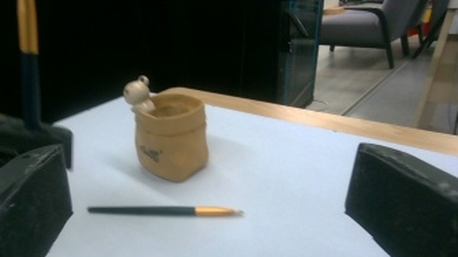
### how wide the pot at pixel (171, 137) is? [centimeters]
roughly 7.5cm

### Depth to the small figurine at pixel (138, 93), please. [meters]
It's about 0.301m away.

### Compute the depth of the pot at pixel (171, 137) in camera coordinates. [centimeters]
29.5cm, roughly.

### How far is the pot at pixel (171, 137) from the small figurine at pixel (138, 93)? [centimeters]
Roughly 5.6cm.

